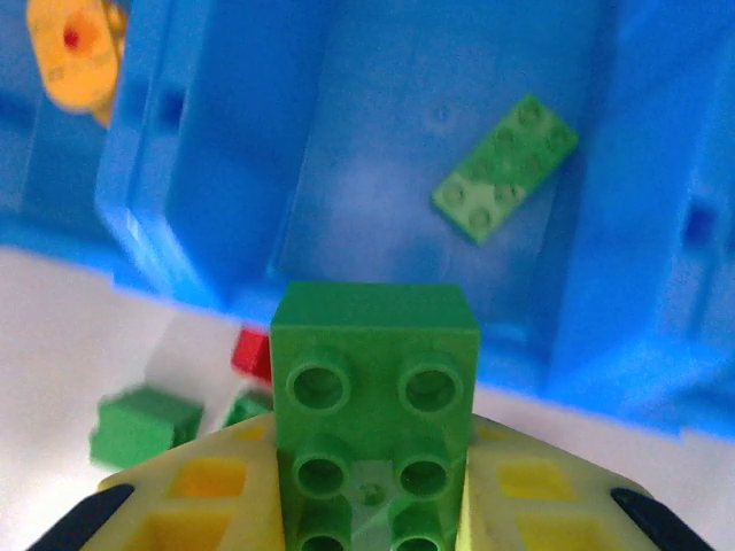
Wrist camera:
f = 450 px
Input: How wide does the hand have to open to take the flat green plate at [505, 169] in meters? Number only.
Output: 0.033
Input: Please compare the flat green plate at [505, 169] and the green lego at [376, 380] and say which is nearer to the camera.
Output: green lego
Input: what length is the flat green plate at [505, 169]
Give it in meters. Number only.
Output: 0.065
